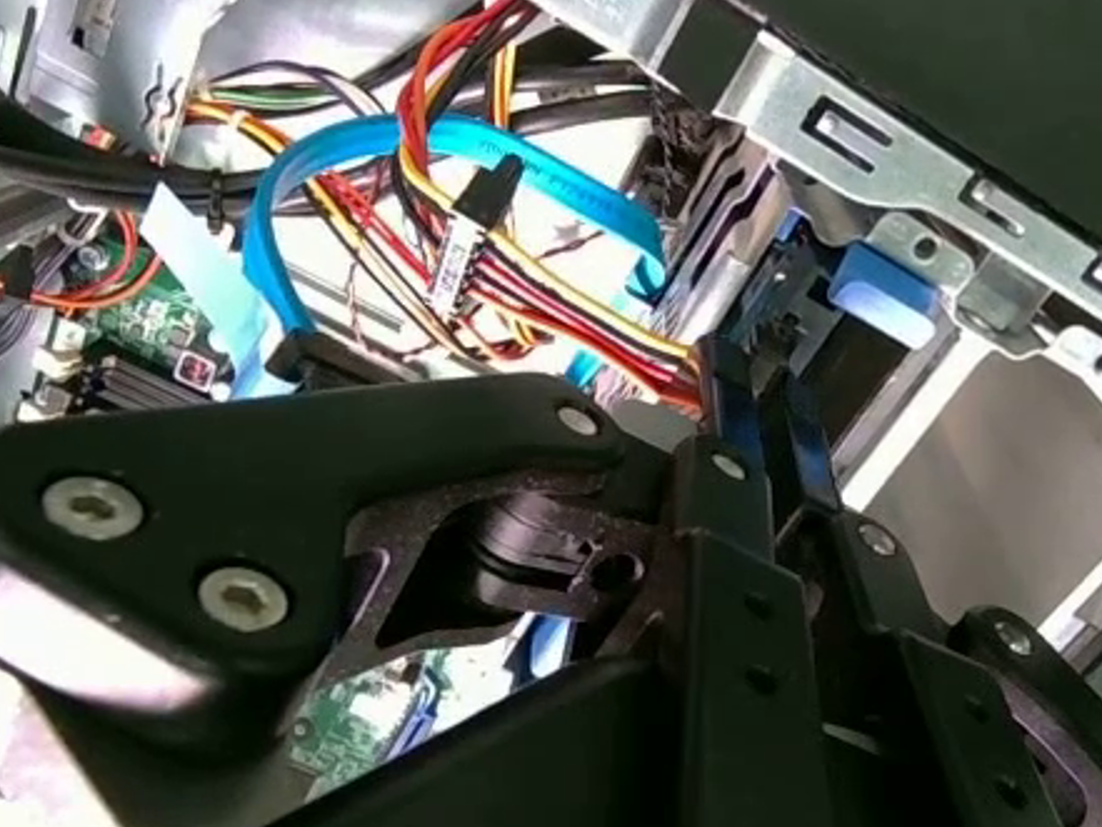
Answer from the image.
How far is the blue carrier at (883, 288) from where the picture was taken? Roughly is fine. 15 centimetres
